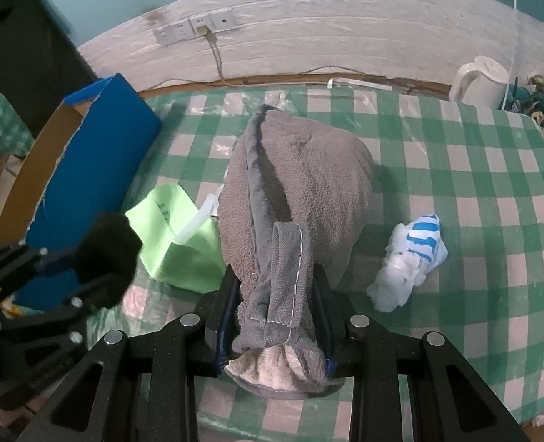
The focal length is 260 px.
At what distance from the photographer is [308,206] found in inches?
5.41

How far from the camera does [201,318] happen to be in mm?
82

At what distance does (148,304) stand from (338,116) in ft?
1.026

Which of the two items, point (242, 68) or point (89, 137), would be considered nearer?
point (89, 137)

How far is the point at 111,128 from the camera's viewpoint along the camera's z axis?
0.858 ft

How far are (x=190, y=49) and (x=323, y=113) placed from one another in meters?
0.793

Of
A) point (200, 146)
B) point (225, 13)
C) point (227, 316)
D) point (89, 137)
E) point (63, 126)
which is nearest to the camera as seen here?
point (227, 316)

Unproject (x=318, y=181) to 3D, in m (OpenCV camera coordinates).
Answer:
(0.027, -0.023, 0.146)

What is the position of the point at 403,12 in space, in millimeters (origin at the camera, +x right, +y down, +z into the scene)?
(376, -590, 480)

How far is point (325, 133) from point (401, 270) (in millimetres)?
127

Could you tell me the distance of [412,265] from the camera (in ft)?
0.618

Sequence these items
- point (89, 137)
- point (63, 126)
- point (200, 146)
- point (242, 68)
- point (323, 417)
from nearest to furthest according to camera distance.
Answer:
point (323, 417) → point (89, 137) → point (200, 146) → point (63, 126) → point (242, 68)

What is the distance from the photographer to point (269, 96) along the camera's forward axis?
12.37 inches

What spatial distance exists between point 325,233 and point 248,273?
49 millimetres

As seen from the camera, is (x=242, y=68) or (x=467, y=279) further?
(x=242, y=68)

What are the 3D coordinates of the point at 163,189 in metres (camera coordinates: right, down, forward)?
(-0.129, -0.036, 0.283)

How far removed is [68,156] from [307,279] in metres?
0.280

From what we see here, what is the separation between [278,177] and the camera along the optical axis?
0.482 feet

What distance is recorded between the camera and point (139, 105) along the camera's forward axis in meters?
0.293

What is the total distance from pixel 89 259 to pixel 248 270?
0.122m

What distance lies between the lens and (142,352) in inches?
2.64

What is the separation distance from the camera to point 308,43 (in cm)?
68.7

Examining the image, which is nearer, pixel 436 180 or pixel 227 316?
pixel 227 316
